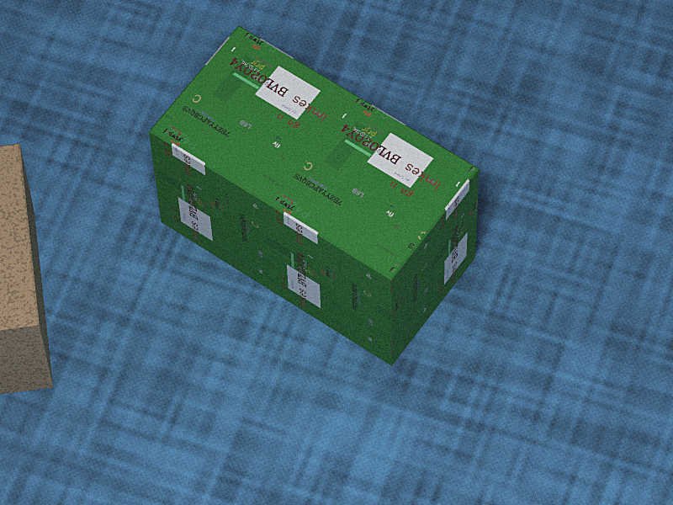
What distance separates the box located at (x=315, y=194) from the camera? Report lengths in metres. 1.23 m
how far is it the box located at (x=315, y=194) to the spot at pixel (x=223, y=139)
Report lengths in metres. 0.05 m
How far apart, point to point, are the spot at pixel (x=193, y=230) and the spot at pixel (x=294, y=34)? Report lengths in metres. 0.11 m
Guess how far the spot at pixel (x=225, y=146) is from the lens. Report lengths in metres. 1.25 m
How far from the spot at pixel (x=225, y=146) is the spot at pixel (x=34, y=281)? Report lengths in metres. 0.09 m
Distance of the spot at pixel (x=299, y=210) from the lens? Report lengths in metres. 1.23 m
